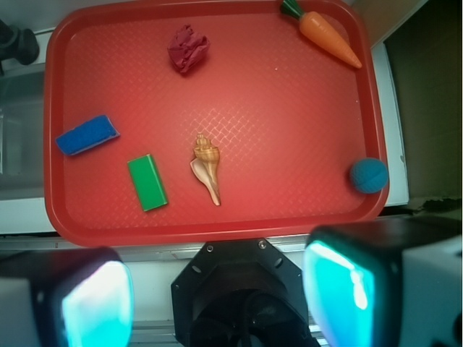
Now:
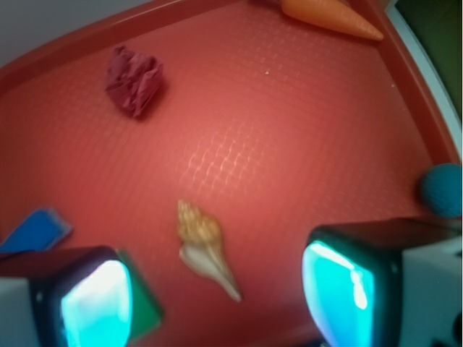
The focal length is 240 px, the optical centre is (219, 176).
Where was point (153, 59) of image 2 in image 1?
[204, 38]
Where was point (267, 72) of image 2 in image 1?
[276, 68]
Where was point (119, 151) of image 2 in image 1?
[164, 92]
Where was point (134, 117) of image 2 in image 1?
[180, 73]
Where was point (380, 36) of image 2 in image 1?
[359, 65]
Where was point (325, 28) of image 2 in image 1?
[324, 49]
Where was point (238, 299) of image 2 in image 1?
[217, 203]
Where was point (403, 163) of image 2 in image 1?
[345, 152]
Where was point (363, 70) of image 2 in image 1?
[340, 85]
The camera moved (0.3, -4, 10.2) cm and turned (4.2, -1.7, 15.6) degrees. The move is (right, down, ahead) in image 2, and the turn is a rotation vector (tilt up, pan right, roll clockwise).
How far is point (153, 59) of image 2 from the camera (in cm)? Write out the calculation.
Same point in image 1: (204, 38)
Lens distortion: small
With the camera's turn undone = (204, 38) rotated by (-4.2, 1.7, -15.6) degrees = (179, 68)
Disparity in x = 179 − 153 = 26 px
Pixels from centre = 179 − 219 = -40 px
Depth = (focal length × move right − pixels from centre × move ahead) / disparity = (240 × 0.3 − (-40) × 10.2) / 26 = (72 − (-408)) / 26 = 480 / 26 = 18.5 cm
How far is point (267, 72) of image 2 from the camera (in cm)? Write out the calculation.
Same point in image 1: (276, 68)
Lens distortion: small
With the camera's turn undone = (276, 68) rotated by (-4.2, 1.7, -15.6) degrees = (253, 76)
Disparity in x = 253 − 267 = -14 px
Pixels from centre = 253 − 219 = 34 px
Depth = (focal length × move right − pixels from centre × move ahead) / disparity = (240 × 0.3 − 34 × 10.2) / (-14) = (72 − 346.8) / (-14) = -274.8 / (-14) = 19.6 cm
